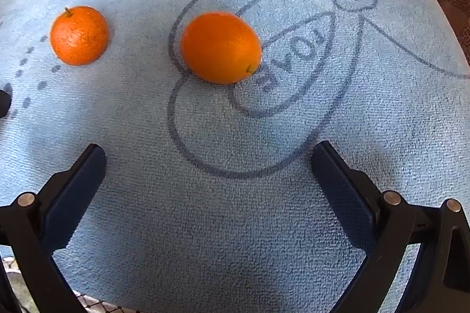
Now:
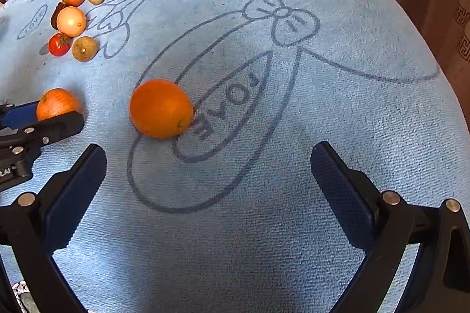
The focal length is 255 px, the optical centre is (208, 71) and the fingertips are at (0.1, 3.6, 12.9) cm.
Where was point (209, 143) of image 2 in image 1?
[274, 97]
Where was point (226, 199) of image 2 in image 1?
[293, 165]
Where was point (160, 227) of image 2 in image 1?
[217, 196]
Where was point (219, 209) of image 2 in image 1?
[286, 177]
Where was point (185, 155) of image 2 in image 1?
[247, 107]
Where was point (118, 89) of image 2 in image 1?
[154, 20]
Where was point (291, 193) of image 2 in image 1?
[362, 164]
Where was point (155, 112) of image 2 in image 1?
[216, 48]
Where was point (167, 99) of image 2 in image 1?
[233, 35]
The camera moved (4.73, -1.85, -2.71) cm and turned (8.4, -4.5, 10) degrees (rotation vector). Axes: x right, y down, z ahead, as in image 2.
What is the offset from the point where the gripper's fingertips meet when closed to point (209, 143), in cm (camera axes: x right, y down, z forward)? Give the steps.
Same point in image 1: (274, 97)
Lens distortion: small
Without the rotation = (274, 97) rotated by (-8.4, 4.5, -10) degrees = (305, 122)
Shift in x = 305 - 209 = 96 px
Pixels from centre = 305 - 208 = 97 px
Depth = (focal length × move right - pixels from centre × move ahead) / shift = (255 × 4.73 - 97 × (-2.71)) / 96 = (1206.15 - (-262.87)) / 96 = 1469.02 / 96 = 15.3 cm
Right of the camera = (x - centre x) × depth / focal length = (209 - 208) × 15.3 / 255 = 0.1 cm
Down from the camera = (y - centre y) × depth / focal length = (143 - 71) × 15.3 / 255 = 4.3 cm
From the fingertips = (right, down, depth) - fingertips = (0.1, 4.3, 15.3) - (0.1, 3.6, 12.9) = (0.0, 0.7, 2.4) cm
Between the fingers? no
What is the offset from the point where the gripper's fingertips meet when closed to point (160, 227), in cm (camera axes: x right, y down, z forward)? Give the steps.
Same point in image 1: (217, 196)
Lens distortion: too large to triangulate
Estimated depth ≈ 11.9 cm
Right of the camera ≈ -2.6 cm
Down from the camera ≈ 8.5 cm
From the fingertips = (right, down, depth) - fingertips = (-2.6, 8.5, 11.9) - (0.1, 3.6, 12.9) = (-2.7, 4.9, -1.0) cm
Between the fingers? no
